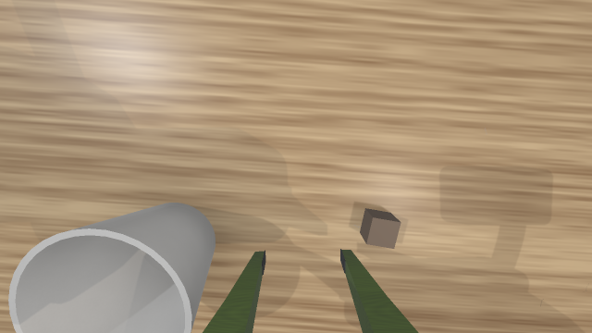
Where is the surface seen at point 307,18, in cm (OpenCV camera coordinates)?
(0.7, -9.5, 16.8)

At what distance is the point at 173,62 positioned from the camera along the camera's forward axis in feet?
0.56

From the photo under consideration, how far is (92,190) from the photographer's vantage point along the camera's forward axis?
18.7 centimetres

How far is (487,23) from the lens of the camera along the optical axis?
0.552 ft

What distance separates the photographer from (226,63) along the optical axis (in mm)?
172

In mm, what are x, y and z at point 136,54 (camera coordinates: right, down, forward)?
(-105, -74, 171)

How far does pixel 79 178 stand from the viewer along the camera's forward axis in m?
0.18

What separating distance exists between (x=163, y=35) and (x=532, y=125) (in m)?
0.26

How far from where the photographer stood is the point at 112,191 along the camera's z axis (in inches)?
7.35

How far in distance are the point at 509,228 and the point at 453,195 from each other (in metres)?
0.05

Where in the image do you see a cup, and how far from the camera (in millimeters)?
[117, 275], 168 millimeters

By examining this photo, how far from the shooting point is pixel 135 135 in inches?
7.09

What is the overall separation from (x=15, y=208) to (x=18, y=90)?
0.278 feet

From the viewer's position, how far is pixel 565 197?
187 mm

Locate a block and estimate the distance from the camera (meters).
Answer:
(379, 228), 0.171 meters

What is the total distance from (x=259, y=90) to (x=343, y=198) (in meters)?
0.10

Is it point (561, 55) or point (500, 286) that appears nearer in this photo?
point (561, 55)
